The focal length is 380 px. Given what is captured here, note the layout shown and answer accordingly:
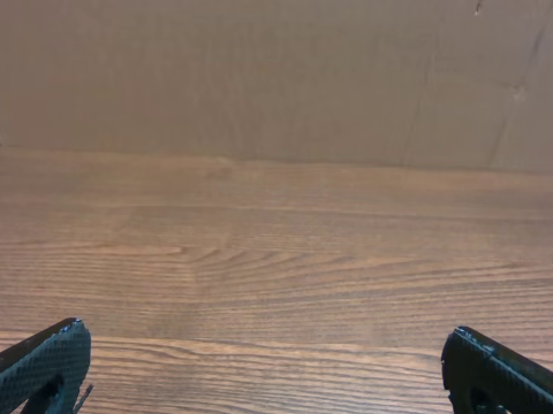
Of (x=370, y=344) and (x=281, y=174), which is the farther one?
(x=281, y=174)

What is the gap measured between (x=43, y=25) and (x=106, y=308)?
420mm

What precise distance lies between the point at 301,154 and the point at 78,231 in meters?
0.34

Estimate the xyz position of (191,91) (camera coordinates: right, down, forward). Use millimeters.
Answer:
(-125, -171, 551)

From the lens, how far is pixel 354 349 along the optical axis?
0.974ft

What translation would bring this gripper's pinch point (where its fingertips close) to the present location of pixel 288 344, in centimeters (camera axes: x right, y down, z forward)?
(1.2, 7.5, 20.1)

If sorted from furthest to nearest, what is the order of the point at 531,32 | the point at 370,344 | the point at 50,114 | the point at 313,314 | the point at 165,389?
the point at 50,114 > the point at 531,32 > the point at 313,314 > the point at 370,344 > the point at 165,389

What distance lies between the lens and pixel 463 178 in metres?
0.59

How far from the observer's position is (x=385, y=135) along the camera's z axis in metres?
0.59

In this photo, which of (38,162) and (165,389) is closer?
(165,389)

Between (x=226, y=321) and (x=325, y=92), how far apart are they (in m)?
0.38

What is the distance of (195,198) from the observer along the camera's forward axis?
0.49 metres

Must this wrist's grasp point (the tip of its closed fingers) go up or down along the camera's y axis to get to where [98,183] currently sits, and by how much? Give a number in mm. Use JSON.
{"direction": "up", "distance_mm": 66}

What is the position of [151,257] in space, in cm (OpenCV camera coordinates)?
(-12.8, 5.1, 38.0)

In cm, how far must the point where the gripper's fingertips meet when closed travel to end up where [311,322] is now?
23.4

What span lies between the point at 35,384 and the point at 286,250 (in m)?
0.34

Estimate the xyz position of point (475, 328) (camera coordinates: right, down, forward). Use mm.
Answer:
(171, 105, 323)

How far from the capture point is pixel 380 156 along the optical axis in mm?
609

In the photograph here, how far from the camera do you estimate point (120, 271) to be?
0.36 metres

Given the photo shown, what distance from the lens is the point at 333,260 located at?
0.39 metres

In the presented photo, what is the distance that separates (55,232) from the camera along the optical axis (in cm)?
40.5

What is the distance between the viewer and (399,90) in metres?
0.55

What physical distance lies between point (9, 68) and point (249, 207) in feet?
1.34

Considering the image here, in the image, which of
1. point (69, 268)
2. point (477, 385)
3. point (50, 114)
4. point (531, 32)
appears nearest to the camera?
point (477, 385)

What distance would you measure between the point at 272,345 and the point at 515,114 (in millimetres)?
526

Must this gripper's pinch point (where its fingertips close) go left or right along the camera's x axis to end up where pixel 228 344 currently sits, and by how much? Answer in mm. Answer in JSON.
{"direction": "left", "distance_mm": 35}

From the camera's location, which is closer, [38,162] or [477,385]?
[477,385]
